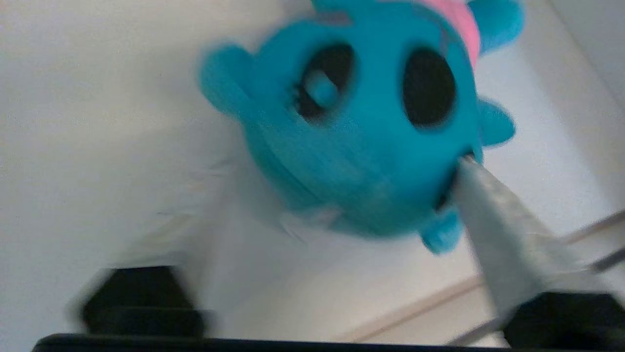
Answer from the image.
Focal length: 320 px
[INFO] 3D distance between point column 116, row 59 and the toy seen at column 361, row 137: 15cm
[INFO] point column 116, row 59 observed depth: 19cm
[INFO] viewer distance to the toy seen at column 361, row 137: 13cm
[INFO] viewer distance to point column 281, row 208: 19cm
